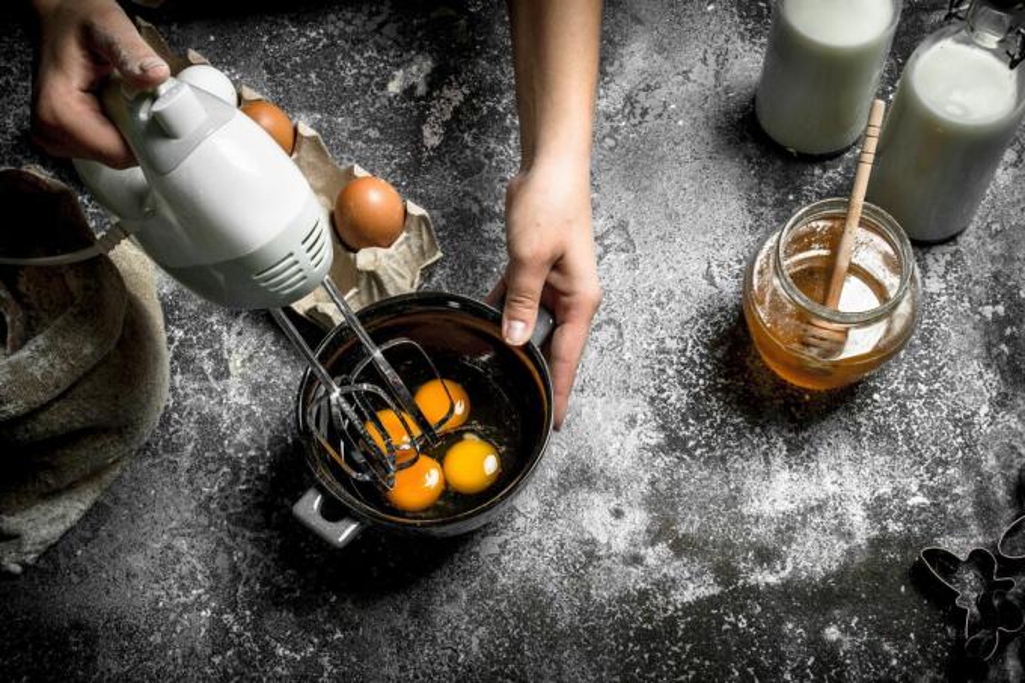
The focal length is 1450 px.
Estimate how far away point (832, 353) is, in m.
0.91
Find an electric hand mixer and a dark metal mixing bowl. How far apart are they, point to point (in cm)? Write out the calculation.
Electric hand mixer: pixel (249, 251), depth ≈ 70.1 cm
Dark metal mixing bowl: pixel (440, 344), depth ≈ 93.1 cm
Difference in the image plane ≈ 9.3 cm
Depth difference = 93.1 - 70.1 = 23.0 cm
Distance = √(difference in the image plane² + depth difference²) = √(9.3² + 23.0²) = 24.8 cm
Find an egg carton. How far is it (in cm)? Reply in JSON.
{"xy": [326, 186], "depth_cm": 100.2}
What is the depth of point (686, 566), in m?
0.94
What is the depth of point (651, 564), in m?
0.94
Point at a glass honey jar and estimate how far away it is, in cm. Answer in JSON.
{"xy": [805, 287], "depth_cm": 95.0}
